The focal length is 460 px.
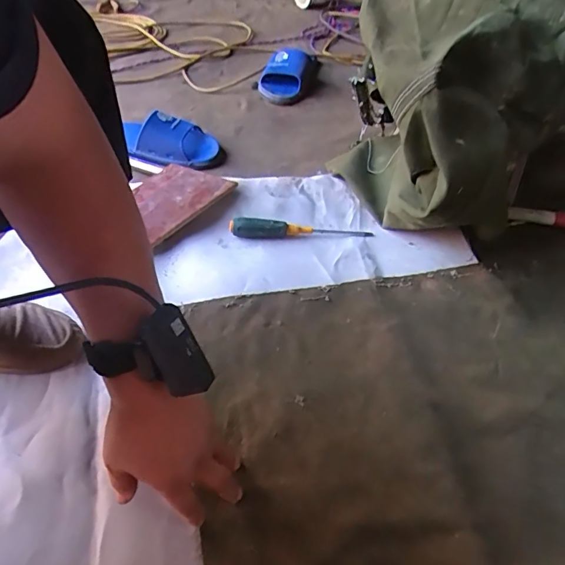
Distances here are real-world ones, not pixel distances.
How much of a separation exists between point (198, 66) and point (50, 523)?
3.436 feet

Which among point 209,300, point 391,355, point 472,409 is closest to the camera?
point 472,409

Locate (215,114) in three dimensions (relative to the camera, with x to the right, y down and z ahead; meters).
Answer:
(-0.144, -0.358, 0.980)

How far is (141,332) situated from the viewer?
34.3 centimetres

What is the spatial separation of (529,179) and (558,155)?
101mm

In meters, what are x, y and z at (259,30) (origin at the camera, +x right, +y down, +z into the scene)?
(-0.071, -0.767, 1.400)

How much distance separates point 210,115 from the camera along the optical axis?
98.0 cm

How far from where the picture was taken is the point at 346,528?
0.46 metres

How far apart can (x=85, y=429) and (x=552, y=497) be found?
0.51 m

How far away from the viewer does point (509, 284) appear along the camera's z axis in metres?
0.65

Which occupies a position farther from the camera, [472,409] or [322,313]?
[322,313]

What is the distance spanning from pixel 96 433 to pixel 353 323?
34.1 centimetres

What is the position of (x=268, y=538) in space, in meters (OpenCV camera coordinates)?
(-0.014, 0.251, 0.450)

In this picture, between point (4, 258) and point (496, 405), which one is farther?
point (4, 258)

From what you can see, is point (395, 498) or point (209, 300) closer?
point (395, 498)

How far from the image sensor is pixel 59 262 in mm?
341

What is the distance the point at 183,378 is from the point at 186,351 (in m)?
0.02

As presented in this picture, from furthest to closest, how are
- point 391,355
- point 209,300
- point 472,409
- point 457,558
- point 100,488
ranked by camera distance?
point 209,300, point 391,355, point 472,409, point 100,488, point 457,558

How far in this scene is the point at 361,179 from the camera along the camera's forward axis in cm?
78.2

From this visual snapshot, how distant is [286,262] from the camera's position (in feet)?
2.30

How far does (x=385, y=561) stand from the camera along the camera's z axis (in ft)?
1.44

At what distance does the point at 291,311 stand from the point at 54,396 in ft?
1.02

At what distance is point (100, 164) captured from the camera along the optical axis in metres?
0.34
